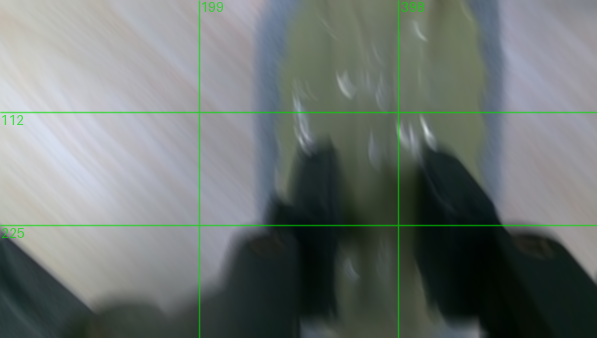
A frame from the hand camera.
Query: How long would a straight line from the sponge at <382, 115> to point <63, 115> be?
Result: 0.146 m
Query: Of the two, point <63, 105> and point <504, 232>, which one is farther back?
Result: Point <63, 105>
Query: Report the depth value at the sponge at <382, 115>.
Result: 0.092 m
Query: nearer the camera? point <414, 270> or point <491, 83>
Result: Point <414, 270>
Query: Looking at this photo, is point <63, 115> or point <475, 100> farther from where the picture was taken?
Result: Point <63, 115>
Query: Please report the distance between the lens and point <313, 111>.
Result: 0.112 m
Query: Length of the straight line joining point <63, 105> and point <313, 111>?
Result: 0.121 m
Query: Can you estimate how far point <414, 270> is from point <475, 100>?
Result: 0.055 m
